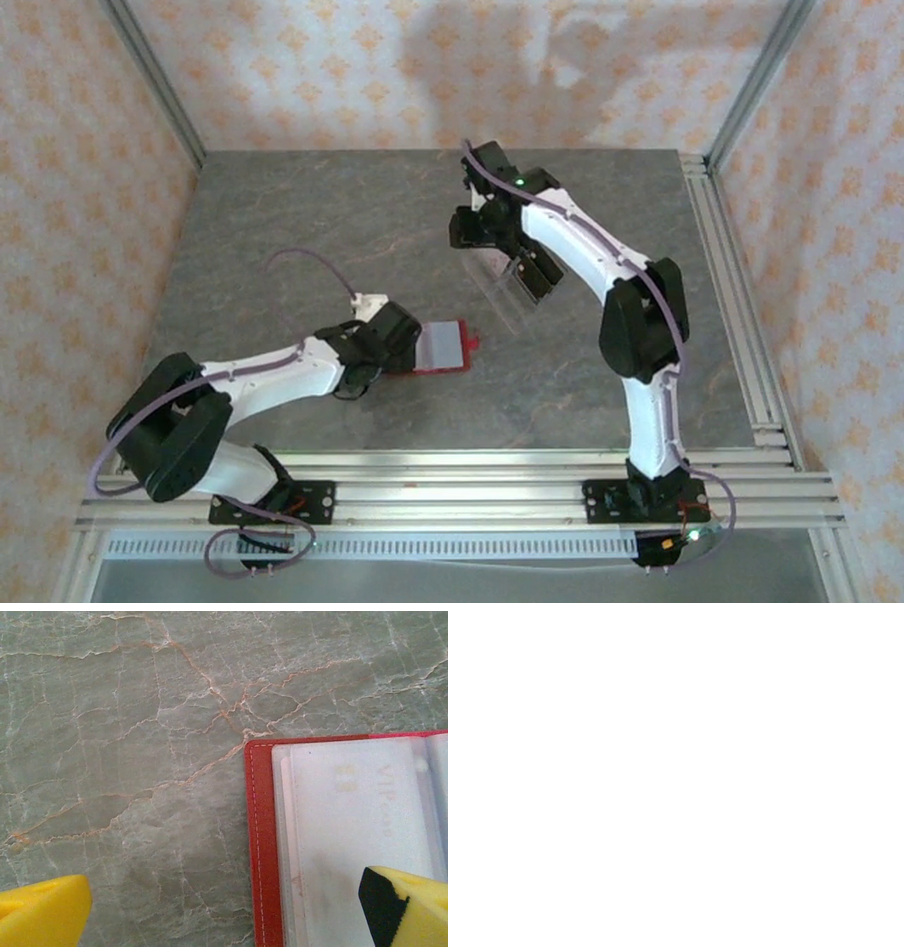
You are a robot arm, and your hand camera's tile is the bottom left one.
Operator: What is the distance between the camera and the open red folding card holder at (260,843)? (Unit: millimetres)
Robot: 128
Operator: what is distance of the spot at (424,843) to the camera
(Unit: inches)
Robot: 4.8
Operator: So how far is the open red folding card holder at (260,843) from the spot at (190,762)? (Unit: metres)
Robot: 0.051
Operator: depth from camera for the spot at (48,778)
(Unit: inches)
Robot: 5.5
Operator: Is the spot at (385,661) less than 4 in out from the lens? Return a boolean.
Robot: False
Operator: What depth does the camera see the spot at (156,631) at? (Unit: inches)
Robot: 5.8
